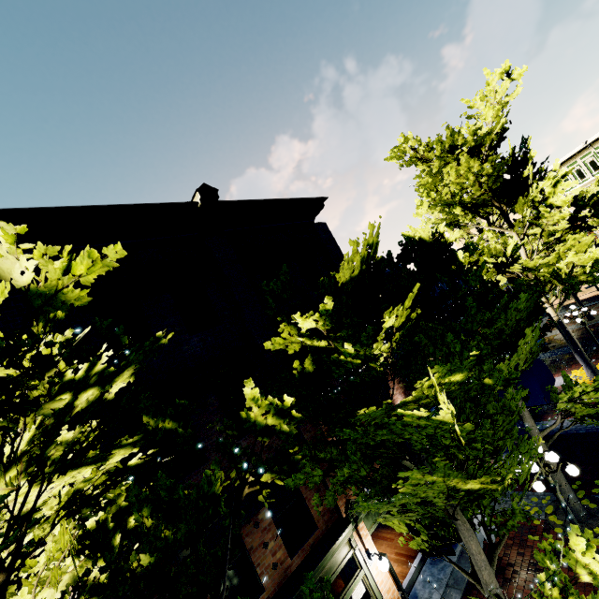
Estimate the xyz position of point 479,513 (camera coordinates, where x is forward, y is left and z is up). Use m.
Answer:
(6.50, -3.91, -4.64)

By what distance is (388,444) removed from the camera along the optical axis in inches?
222

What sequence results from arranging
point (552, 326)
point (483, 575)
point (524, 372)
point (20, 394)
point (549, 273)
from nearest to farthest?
point (20, 394)
point (483, 575)
point (552, 326)
point (524, 372)
point (549, 273)

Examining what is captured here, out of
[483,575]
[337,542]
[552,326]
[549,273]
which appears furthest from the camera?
[549,273]

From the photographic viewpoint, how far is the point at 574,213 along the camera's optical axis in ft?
47.1

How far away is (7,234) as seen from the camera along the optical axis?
2135 mm

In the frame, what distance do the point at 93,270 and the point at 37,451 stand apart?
410cm

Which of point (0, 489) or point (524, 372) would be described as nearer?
point (0, 489)

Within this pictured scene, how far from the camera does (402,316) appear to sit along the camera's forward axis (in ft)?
15.6

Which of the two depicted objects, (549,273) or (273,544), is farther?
(549,273)

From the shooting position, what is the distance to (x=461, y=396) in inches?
224

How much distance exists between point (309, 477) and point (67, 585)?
3.76 meters

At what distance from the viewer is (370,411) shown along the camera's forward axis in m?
5.00

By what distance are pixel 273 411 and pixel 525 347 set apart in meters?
8.60

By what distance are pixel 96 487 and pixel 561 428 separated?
40.7ft

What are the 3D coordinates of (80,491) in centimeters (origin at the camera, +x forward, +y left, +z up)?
(341, 250, -219)

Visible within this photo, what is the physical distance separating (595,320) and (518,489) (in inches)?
761

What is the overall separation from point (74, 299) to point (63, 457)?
1650 mm

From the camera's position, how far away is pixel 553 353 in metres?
21.3

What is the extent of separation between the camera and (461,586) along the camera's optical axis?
9.07m

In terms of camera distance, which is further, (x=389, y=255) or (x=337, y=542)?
(x=389, y=255)

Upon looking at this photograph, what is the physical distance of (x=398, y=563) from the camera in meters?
10.9

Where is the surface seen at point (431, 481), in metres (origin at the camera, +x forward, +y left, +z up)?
(4.97, -2.20, -3.02)
